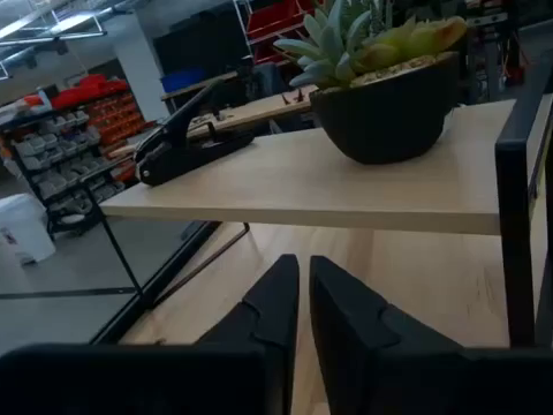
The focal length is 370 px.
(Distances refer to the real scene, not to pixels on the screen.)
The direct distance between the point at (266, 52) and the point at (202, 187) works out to 4.59 m.
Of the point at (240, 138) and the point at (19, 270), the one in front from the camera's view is the point at (240, 138).
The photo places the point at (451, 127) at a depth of 0.28 m.
